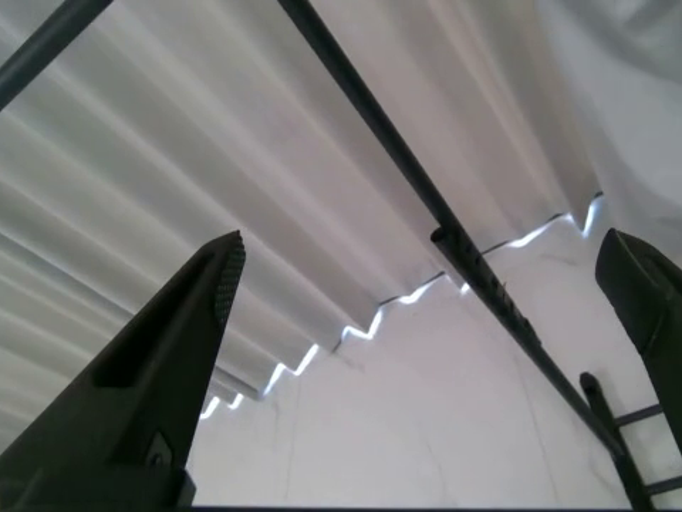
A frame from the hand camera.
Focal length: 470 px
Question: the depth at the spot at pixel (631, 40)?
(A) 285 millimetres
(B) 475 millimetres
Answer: B

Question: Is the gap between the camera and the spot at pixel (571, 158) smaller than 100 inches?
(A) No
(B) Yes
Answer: B

